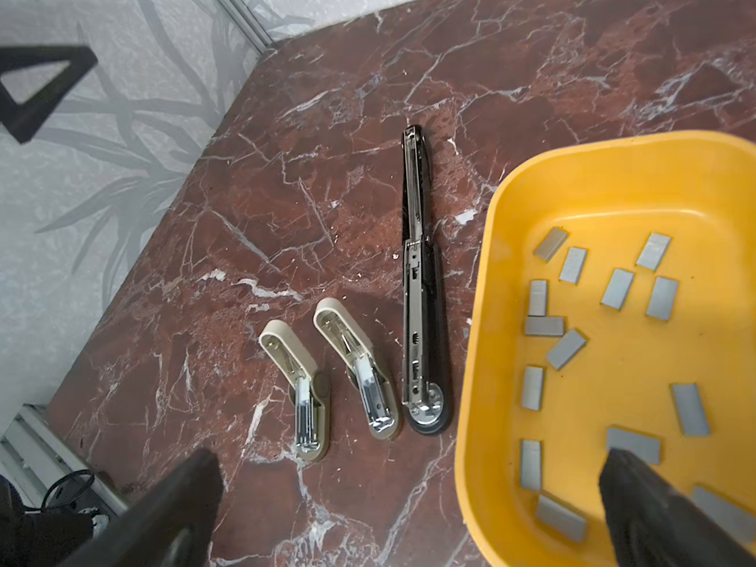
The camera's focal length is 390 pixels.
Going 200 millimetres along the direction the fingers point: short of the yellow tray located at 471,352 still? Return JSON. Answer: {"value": false}
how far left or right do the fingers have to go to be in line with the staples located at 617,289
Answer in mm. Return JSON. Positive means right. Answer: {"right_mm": 150}
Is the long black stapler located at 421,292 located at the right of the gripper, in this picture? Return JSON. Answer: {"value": true}
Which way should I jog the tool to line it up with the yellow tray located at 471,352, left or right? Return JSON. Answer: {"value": "right"}
